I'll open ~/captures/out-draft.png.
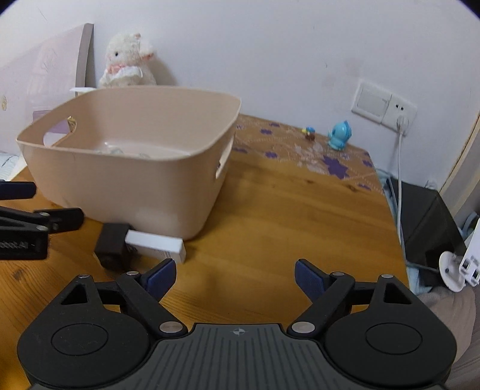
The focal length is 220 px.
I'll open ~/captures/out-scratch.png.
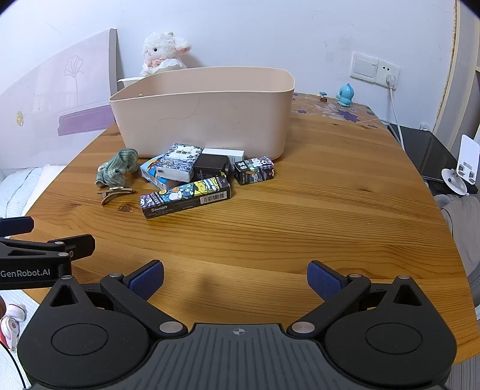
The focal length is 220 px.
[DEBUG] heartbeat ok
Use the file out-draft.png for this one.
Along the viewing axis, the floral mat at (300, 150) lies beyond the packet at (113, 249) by 0.248 m.
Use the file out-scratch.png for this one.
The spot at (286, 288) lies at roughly 0.203 m from the camera.
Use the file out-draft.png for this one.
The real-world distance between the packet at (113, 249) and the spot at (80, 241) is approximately 0.079 m.
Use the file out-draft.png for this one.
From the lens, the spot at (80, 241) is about 0.227 m away.
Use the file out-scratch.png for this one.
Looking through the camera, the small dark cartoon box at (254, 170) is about 0.296 m away.
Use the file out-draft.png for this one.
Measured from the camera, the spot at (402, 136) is 0.456 m away.
